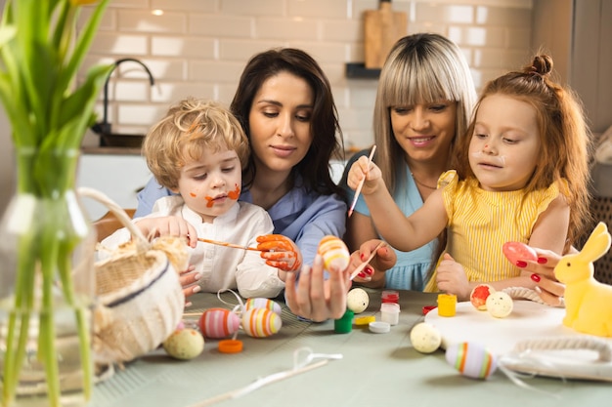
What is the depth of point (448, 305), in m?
1.175
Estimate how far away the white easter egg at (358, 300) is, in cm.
124.9
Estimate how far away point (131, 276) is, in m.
0.926
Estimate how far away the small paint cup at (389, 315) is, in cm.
120.1
